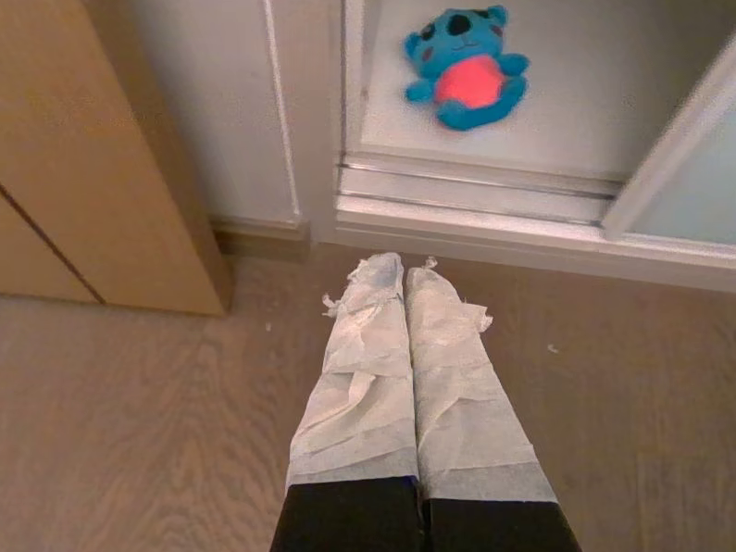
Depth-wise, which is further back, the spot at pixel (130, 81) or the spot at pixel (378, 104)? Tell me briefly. The spot at pixel (378, 104), by depth.
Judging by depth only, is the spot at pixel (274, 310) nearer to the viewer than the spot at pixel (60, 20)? no
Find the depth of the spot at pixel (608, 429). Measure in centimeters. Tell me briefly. 72.0 cm.
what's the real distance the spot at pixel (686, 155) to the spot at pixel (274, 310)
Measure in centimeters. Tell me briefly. About 49.4 cm, straight-line.
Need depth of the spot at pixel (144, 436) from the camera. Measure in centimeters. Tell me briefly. Close to 69.2 cm.
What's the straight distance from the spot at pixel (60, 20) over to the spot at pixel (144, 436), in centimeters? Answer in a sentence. They're about 49.1 cm apart.
